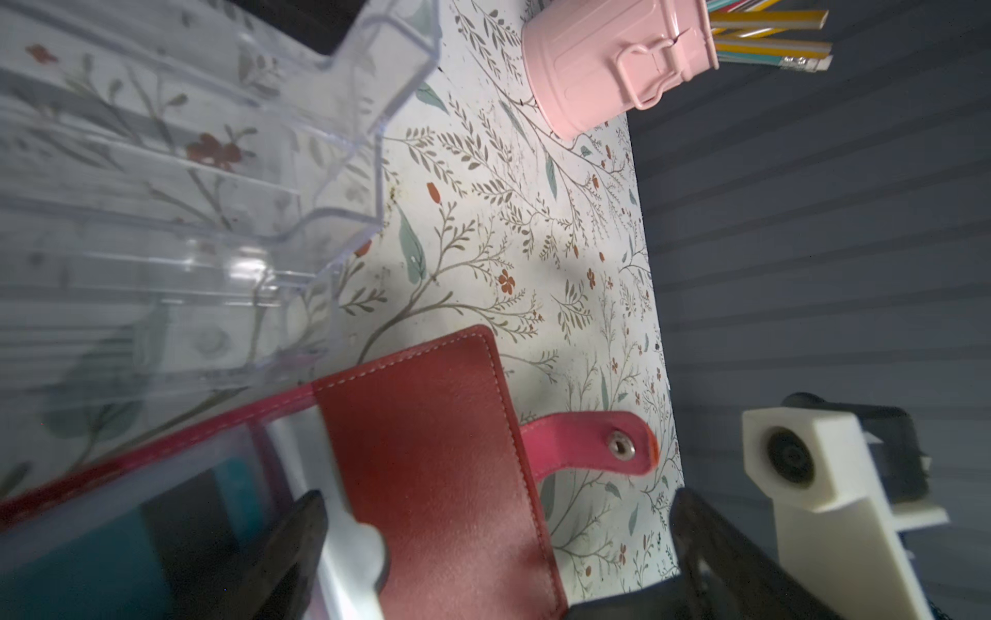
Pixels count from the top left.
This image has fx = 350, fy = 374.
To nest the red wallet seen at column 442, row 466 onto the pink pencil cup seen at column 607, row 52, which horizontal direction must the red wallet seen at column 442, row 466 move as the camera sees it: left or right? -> right
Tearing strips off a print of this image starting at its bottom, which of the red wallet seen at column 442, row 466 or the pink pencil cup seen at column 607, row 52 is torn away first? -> the red wallet
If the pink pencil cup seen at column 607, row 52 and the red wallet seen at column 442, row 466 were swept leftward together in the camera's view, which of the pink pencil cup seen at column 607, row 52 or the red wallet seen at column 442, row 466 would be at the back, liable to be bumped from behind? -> the pink pencil cup
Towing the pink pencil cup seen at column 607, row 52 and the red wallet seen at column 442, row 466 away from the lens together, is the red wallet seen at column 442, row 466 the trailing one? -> yes
